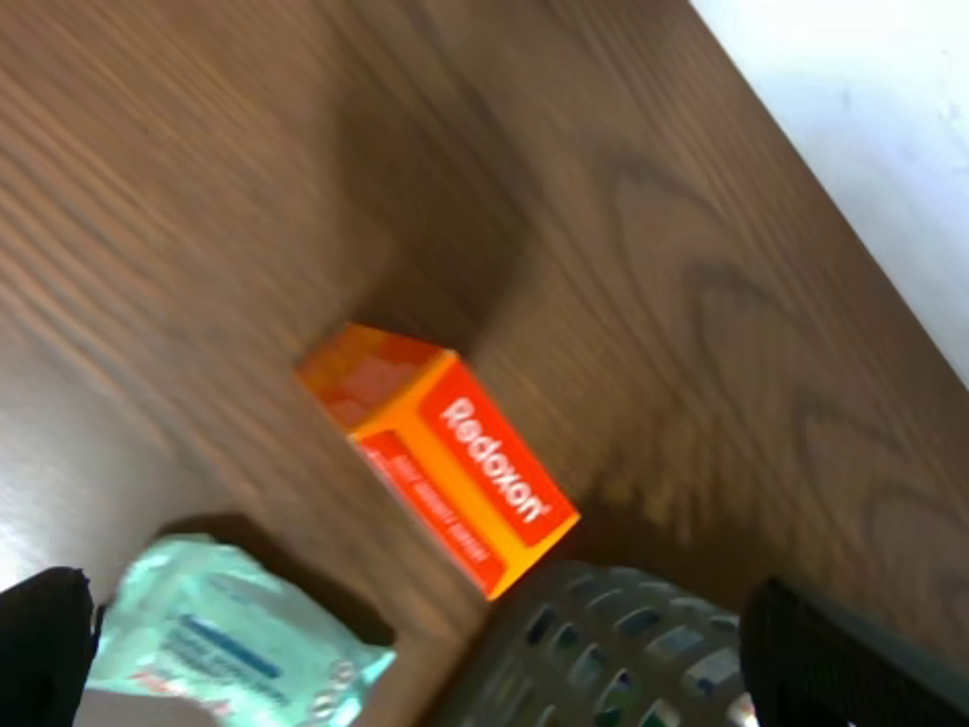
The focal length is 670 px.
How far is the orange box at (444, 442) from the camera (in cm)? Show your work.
True span: about 3.7 cm
Edge pixels: (390, 486), (492, 404)
Span in pixels = sqrt((492 - 390)^2 + (486 - 404)^2) = 131 px
Depth = focal length * true span / span in pixels = 670 * 3.7 / 131 = 18.9 cm
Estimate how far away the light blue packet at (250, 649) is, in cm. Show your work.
True span: about 12.4 cm
Edge pixels: (115, 601), (367, 691)
Span in pixels = sqrt((367 - 115)^2 + (691 - 601)^2) = 268 px
Depth = focal length * true span / span in pixels = 670 * 12.4 / 268 = 31.0 cm
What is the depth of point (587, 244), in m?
0.36
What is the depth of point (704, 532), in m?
0.40
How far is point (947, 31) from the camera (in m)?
0.29
